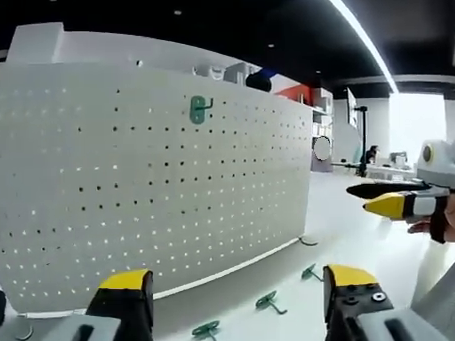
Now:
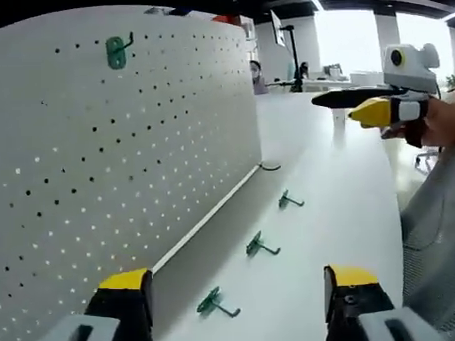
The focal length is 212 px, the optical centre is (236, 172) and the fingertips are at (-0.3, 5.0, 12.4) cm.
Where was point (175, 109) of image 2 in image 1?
[235, 169]
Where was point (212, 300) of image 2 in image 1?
[210, 330]
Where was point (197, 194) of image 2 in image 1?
[233, 245]
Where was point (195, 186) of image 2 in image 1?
[234, 238]
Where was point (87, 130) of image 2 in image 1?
[159, 163]
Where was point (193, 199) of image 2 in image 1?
[229, 248]
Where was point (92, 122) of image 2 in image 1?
[164, 158]
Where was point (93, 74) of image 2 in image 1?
[175, 121]
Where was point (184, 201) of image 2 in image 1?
[220, 247]
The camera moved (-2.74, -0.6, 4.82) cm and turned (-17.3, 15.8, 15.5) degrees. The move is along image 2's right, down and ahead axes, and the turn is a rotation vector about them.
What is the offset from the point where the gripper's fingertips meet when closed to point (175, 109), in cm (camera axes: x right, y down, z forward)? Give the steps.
In image 1: (235, 169)
Lens distortion: too large to triangulate
Depth by eye ~ 30.3 cm
Right of the camera ~ -9.2 cm
Down from the camera ~ -9.6 cm
From the fingertips = (right, down, depth) - fingertips = (-9.2, -9.6, 30.3) - (-0.3, 5.0, 12.4) = (-8.9, -14.6, 17.9) cm
Between the fingers? no
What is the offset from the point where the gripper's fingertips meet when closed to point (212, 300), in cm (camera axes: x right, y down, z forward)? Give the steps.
In image 1: (210, 330)
Lens distortion: too large to triangulate
Depth by eye ~ 23.8 cm
Right of the camera ~ -3.0 cm
Down from the camera ~ 16.5 cm
From the fingertips = (right, down, depth) - fingertips = (-3.0, 16.5, 23.8) - (-0.3, 5.0, 12.4) = (-2.7, 11.5, 11.4) cm
Between the fingers? no
